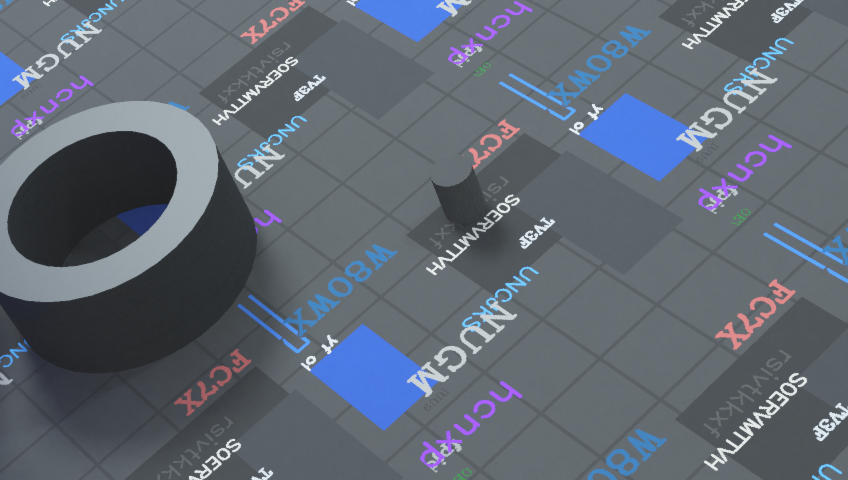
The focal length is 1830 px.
The distance of the cap at [458, 189] from the spot at [173, 256] is about 0.119 m.
The distance of the spot at [44, 169] from the spot at [469, 24] is about 0.205 m.
The distance of the spot at [656, 201] from the spot at [168, 99] is about 0.255 m.
